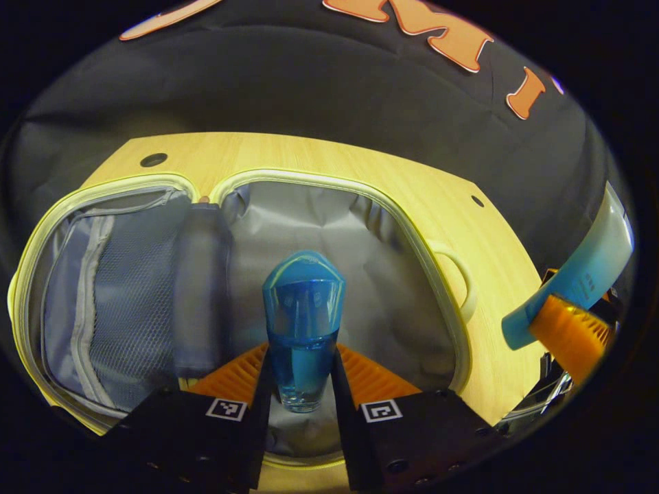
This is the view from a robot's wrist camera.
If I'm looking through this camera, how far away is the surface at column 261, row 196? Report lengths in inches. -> Its depth is about 10.0 inches.
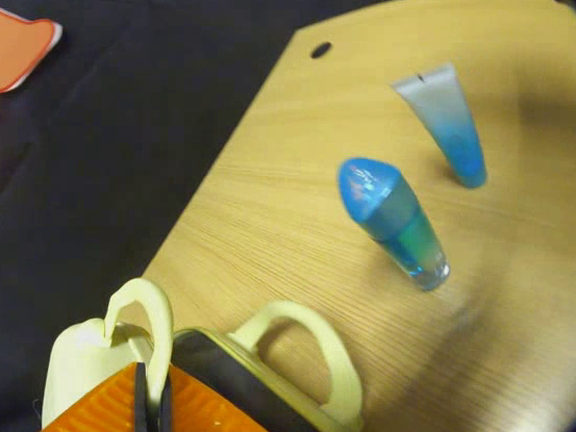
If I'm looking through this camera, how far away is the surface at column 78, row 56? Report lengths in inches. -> Its depth is about 17.5 inches.
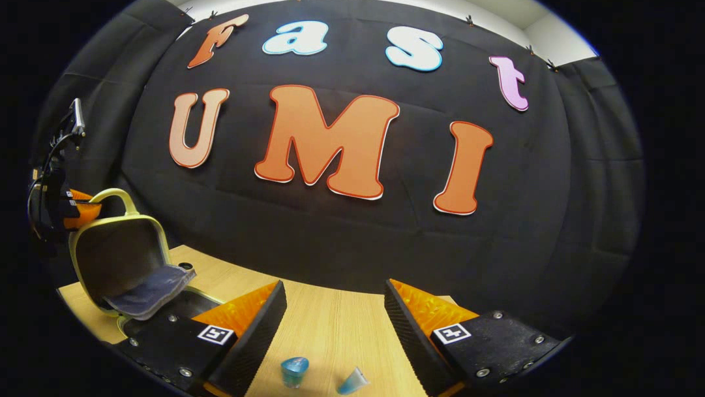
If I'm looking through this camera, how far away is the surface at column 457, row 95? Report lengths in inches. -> Its depth is about 19.7 inches.
